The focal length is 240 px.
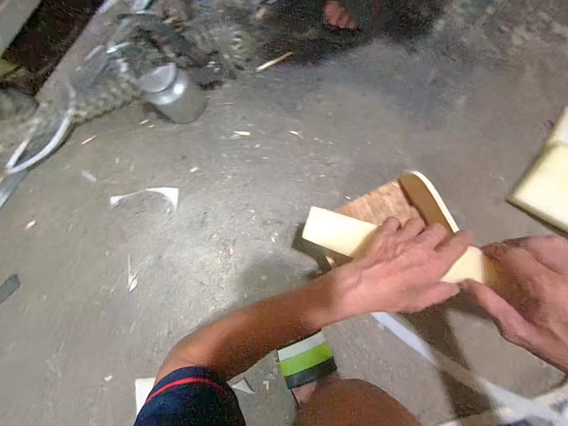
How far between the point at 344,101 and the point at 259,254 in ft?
1.291

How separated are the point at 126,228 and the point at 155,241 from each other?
0.086 m

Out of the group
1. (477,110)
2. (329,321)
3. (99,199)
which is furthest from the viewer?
(99,199)

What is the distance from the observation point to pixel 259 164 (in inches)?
22.14

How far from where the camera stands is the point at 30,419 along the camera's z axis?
1.921 feet

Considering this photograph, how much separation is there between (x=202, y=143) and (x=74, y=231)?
42.0 cm

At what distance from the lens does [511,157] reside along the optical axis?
47.3cm

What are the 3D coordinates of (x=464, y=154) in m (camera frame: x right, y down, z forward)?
(0.376, -0.122, 0.505)

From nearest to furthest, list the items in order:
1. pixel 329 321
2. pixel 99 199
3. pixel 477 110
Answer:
pixel 329 321 → pixel 477 110 → pixel 99 199

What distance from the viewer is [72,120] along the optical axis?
0.632 metres

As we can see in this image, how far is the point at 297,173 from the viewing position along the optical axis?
0.548 m

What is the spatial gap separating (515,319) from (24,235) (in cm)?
103.2

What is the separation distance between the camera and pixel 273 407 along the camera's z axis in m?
0.506

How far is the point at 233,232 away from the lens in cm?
56.0

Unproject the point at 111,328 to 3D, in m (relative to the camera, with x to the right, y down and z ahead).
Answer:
(-0.418, 0.280, 0.588)

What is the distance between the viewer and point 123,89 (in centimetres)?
59.3

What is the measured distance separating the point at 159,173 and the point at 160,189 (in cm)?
4.1

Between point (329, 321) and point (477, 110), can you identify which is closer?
point (329, 321)

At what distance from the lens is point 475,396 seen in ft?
1.512

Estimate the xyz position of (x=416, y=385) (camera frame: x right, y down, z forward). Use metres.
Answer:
(0.265, 0.345, 0.484)

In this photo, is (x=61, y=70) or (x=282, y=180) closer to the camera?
(x=282, y=180)

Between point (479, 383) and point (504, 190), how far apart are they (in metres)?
0.378

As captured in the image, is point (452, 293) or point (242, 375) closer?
point (452, 293)
